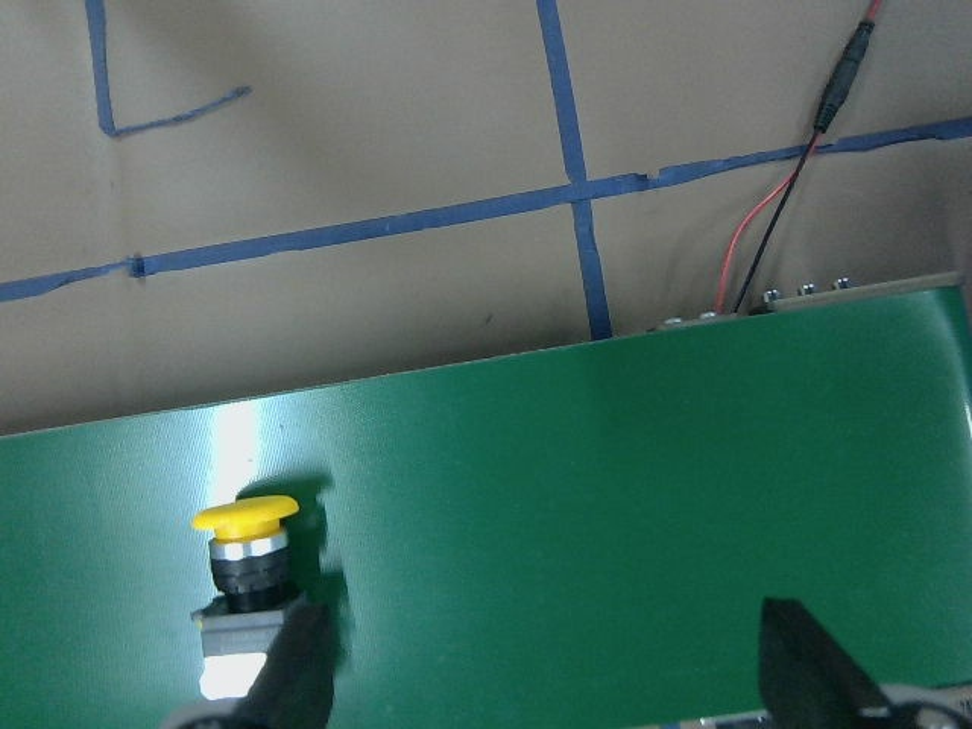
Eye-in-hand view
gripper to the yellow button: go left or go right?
Left, that's it.
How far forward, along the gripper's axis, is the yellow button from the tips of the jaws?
That'd be 0.113 meters.
